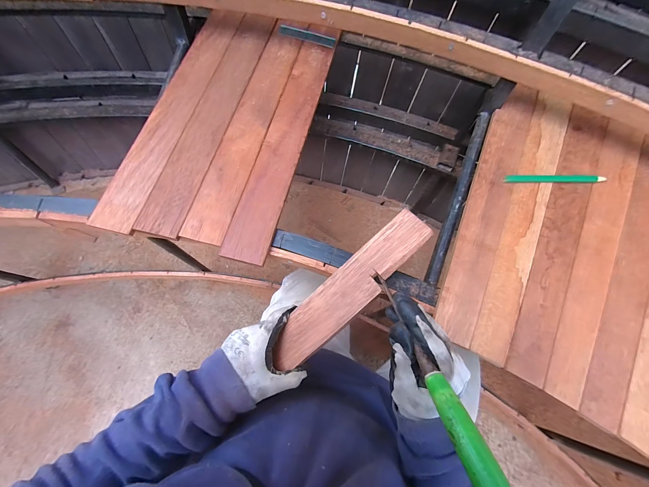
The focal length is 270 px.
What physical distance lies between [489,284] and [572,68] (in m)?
0.359

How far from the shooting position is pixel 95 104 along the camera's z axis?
2.439 feet

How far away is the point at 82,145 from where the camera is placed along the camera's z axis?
0.841m

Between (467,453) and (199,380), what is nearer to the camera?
(467,453)

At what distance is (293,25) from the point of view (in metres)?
0.553

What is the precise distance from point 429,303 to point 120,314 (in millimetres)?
840

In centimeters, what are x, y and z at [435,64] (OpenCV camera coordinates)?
(22.3, -36.1, 54.7)

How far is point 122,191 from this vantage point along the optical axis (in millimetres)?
405

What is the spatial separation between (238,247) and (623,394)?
0.532 m

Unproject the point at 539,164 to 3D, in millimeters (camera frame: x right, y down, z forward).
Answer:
(362, -134, 458)

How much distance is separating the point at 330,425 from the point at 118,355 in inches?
28.91

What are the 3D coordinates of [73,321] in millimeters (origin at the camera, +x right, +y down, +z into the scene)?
(-717, 222, 776)

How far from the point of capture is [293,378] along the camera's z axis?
13.43 inches

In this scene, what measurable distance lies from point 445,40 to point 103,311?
104.2cm

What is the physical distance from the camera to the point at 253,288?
2.666ft

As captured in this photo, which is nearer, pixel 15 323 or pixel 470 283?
pixel 470 283

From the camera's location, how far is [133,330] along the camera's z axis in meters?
0.775

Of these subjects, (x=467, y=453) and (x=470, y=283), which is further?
(x=470, y=283)

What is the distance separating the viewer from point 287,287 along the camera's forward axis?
1.927ft

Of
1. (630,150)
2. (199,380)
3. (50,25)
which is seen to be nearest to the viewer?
(199,380)

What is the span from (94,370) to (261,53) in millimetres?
891

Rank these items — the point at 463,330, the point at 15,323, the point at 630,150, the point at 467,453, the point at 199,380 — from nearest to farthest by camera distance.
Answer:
the point at 467,453, the point at 199,380, the point at 463,330, the point at 630,150, the point at 15,323

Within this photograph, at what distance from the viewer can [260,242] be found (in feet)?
1.281
